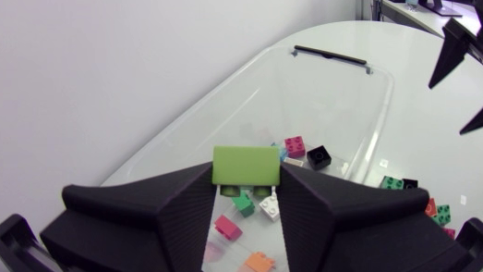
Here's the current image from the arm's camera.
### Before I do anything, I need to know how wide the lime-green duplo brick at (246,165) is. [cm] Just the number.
1.8

